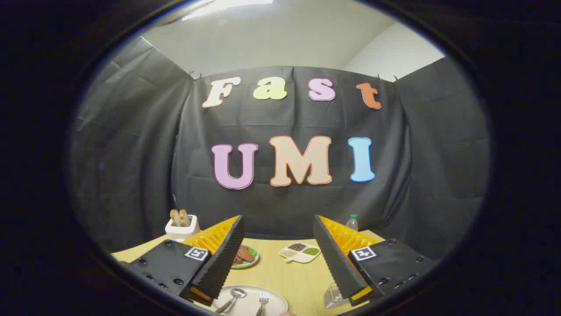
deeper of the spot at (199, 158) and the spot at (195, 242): The spot at (199, 158)
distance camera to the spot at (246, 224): 0.776 m
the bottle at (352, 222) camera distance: 0.487 m
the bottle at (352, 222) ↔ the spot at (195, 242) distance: 0.573 m
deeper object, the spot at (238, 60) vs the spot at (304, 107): The spot at (238, 60)
